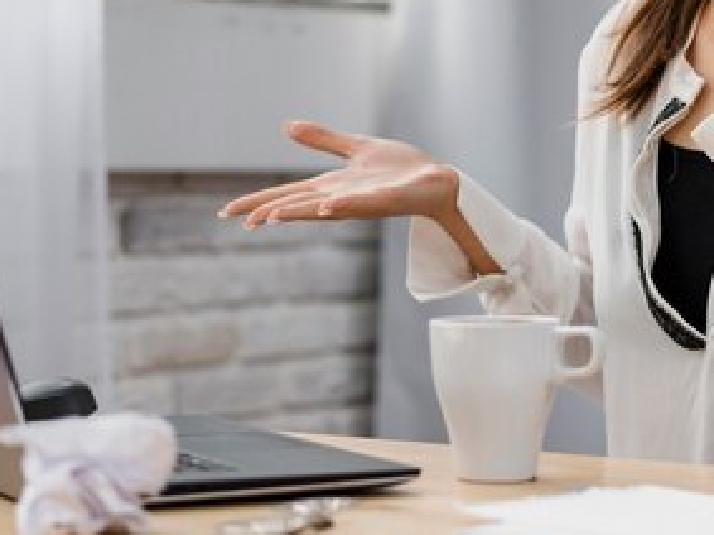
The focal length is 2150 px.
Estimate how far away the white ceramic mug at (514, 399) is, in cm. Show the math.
Edges: (431, 370), (599, 370)
Physical span ~ 9.9 cm
Apparent span = 599 - 431 = 168 px
Depth = focal length * physical span / apparent span = 2150 * 9.9 / 168 = 126.7 cm
